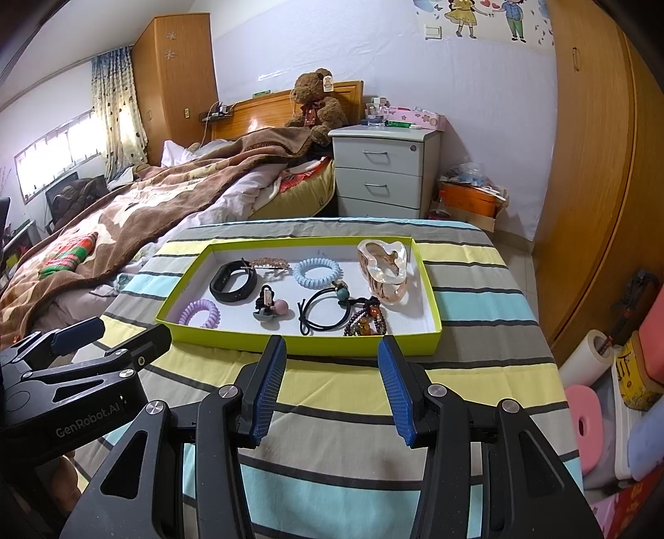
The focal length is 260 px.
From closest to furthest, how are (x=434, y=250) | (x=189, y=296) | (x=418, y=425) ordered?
(x=418, y=425)
(x=189, y=296)
(x=434, y=250)

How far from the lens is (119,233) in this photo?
0.669 metres

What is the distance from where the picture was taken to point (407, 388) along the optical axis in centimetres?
7.9

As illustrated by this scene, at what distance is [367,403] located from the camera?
181 millimetres

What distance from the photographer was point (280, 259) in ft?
1.056

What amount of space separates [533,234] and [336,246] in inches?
54.30

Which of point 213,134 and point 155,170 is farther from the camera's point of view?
point 213,134

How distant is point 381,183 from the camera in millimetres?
987

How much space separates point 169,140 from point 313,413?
2273mm

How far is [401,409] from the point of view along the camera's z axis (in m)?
0.077

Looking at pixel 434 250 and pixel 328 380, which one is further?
pixel 434 250

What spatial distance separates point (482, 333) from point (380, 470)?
161 millimetres

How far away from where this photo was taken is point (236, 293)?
0.273 m

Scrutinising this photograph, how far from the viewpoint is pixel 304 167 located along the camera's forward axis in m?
1.049

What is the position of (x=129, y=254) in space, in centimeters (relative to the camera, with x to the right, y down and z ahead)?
(-52.4, -6.2, 51.5)

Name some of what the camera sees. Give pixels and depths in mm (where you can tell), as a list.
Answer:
- black wristband (233, 283)
- wooden wardrobe (602, 166)
- blue coil hair tie (318, 273)
- bead (326, 309): 263 mm
- rhinestone clip (270, 263): 318 mm
- purple coil hair tie (200, 313)

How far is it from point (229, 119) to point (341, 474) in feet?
7.502

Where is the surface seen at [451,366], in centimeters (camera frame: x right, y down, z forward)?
(10.6, 7.7, 19.6)
